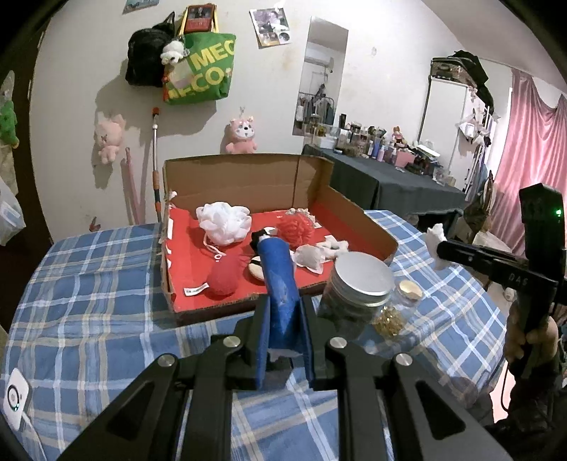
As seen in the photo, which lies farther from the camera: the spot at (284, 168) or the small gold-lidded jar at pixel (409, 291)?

The spot at (284, 168).

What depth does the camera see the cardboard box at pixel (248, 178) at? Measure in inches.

Approx. 17.1 inches.

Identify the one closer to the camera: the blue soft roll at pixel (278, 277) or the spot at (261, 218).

The blue soft roll at pixel (278, 277).

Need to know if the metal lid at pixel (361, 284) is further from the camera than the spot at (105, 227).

No.

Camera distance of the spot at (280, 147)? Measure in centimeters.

Approx. 126.4 centimeters.

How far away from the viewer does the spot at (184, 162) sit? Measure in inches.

Approx. 14.1 inches.

